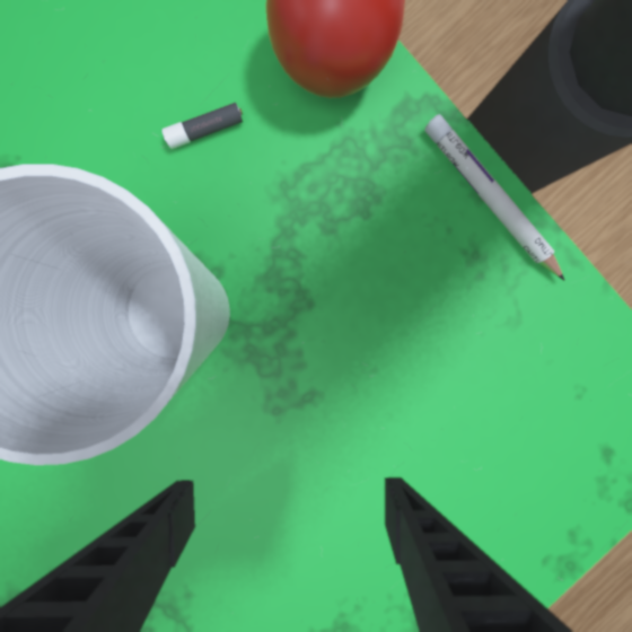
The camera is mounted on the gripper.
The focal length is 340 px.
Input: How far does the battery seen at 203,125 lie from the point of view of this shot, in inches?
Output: The battery seen at 203,125 sits about 7.5 inches away.
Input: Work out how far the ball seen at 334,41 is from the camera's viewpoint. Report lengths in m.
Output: Depth: 0.150 meters.
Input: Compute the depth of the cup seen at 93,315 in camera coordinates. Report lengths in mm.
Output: Close to 170 millimeters.
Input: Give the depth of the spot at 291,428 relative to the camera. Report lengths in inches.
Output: Around 8.1 inches.
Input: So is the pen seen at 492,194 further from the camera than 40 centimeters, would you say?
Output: no
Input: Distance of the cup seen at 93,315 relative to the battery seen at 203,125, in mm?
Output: Approximately 117 millimeters.
